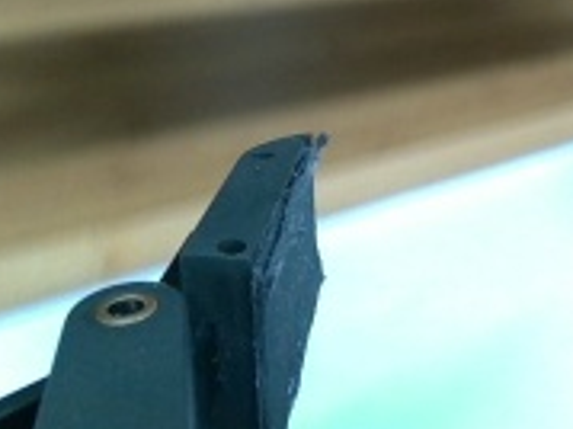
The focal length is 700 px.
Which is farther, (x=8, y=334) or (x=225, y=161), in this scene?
(x=225, y=161)

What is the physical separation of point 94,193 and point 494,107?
19.8 centimetres

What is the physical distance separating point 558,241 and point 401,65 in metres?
0.132

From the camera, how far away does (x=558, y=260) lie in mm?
284

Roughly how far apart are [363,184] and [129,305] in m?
0.226

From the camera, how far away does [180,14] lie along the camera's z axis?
14.93 inches

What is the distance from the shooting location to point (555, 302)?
26.9 cm

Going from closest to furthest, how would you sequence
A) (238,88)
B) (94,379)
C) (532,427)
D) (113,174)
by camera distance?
(94,379) < (532,427) < (113,174) < (238,88)

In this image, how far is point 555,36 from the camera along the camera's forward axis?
1.342 feet

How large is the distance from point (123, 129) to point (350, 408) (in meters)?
0.155

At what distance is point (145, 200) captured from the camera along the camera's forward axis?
11.11 inches

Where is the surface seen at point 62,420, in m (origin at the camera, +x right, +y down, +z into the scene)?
(-0.017, 0.016, 0.060)

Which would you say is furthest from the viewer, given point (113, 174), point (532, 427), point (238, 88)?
point (238, 88)

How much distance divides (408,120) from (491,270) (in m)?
0.092

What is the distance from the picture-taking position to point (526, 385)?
0.796 feet

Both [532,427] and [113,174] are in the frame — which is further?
[113,174]

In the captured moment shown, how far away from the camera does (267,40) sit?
1.219 ft

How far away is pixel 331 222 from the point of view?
0.289 metres

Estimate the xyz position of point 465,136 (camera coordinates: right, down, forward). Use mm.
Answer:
(86, -38, 325)

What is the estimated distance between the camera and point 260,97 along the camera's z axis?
33.5cm

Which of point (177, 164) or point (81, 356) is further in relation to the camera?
point (177, 164)

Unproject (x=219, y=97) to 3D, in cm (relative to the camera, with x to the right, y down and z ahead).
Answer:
(-3.0, -5.5, 33.2)

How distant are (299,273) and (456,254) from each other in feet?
0.659
